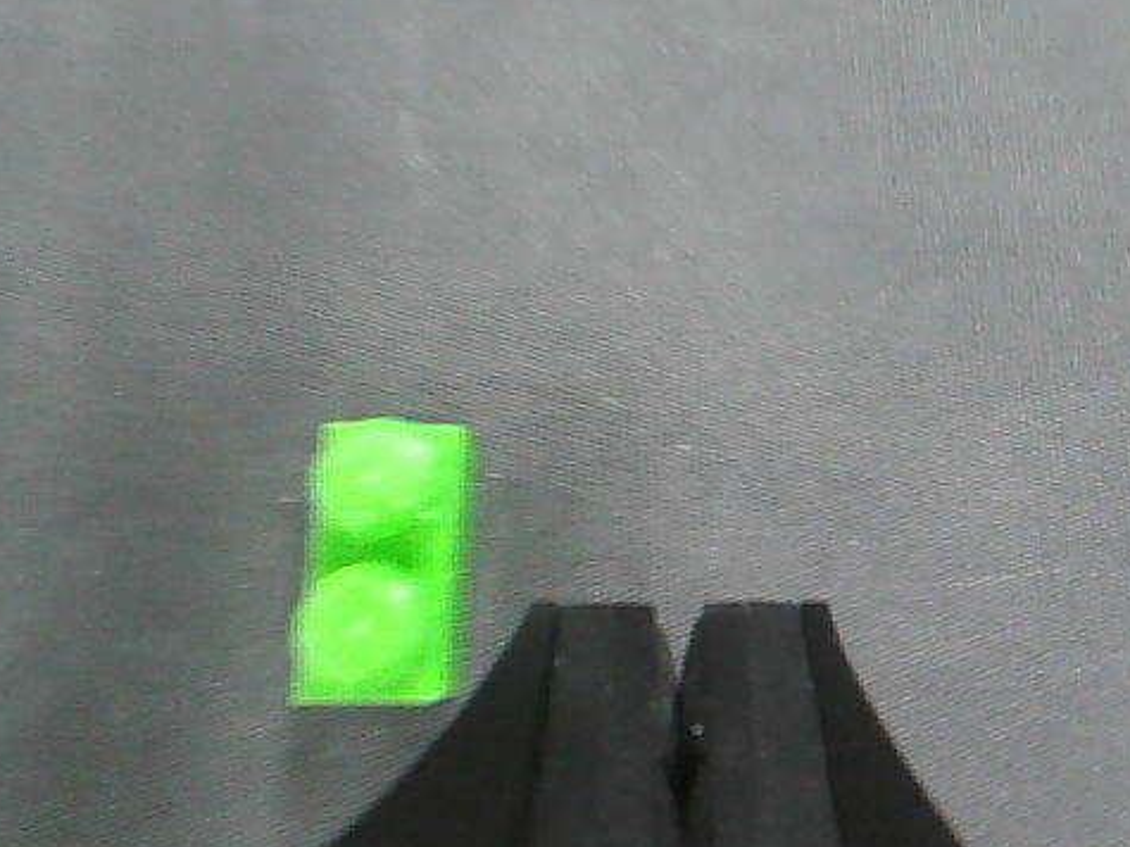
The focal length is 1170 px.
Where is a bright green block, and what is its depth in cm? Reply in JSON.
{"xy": [391, 481], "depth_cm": 26.2}
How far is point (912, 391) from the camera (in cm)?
31.3
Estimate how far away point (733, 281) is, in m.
0.32
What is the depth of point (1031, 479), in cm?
30.9
